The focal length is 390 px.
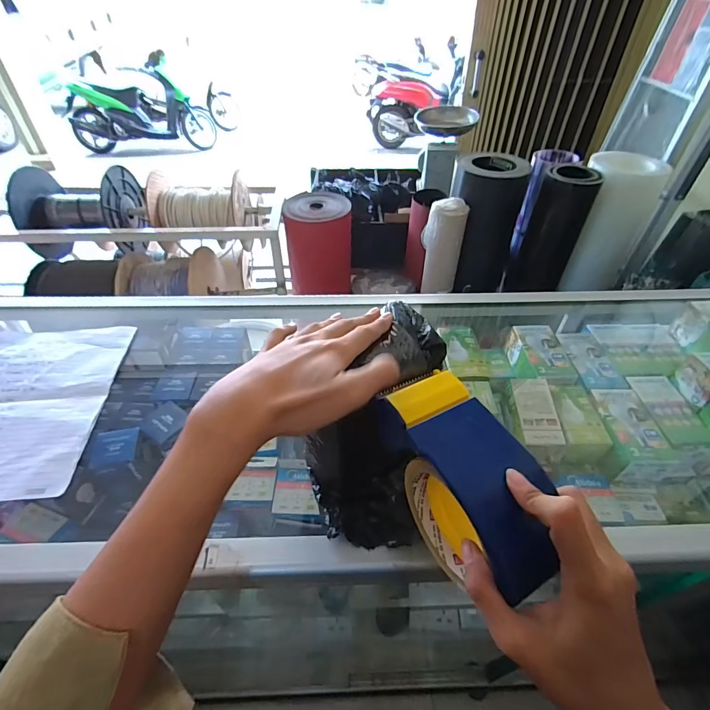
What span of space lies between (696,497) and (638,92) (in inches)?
77.97

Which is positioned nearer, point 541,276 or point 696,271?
point 696,271

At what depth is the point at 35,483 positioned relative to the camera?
0.379 metres

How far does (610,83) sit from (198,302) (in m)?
2.636

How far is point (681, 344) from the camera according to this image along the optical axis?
0.627 metres

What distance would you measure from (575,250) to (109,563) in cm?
163.4

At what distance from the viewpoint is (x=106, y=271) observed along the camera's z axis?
1444 millimetres

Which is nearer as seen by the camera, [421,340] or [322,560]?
[421,340]

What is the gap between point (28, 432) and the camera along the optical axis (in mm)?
421

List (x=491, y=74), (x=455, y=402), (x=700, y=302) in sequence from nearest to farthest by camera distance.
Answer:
(x=455, y=402), (x=700, y=302), (x=491, y=74)

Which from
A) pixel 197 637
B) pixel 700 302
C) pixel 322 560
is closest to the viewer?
pixel 322 560

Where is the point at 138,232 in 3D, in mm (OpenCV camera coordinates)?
(-688, -390, 1227)

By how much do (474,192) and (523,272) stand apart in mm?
369

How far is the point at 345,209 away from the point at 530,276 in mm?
730

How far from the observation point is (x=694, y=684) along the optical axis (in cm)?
119.8

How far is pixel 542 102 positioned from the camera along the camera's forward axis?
216.1 centimetres

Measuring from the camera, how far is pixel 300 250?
1.443 meters

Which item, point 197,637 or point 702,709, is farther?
point 702,709

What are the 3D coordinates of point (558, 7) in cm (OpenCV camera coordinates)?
(98.8, -168.5, 187.8)

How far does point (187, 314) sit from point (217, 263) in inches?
33.28

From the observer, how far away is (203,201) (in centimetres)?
129.7

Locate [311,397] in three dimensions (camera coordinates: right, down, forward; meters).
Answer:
(-0.024, 0.023, 0.212)

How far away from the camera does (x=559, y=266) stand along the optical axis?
1.400 meters
